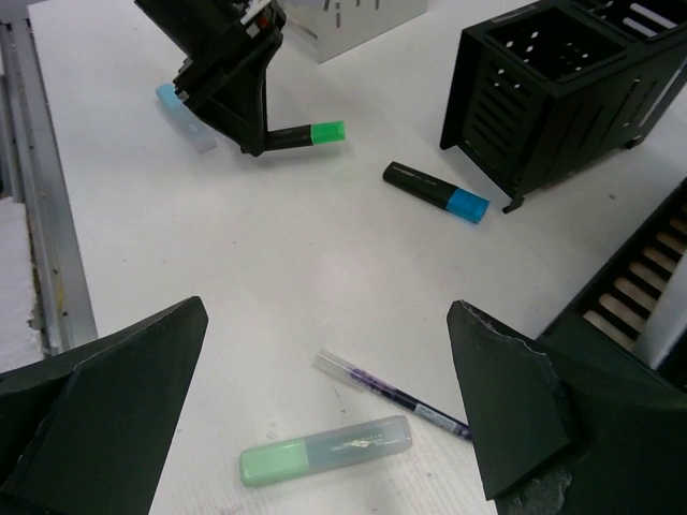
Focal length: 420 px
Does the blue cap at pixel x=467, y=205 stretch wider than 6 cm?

no

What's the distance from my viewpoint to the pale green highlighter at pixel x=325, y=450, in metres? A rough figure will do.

0.28

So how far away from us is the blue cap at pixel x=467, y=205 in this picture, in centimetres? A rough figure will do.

39

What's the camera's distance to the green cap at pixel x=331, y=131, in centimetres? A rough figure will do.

41

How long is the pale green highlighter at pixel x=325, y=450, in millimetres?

118

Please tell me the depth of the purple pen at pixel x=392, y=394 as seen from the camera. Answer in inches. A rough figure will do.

12

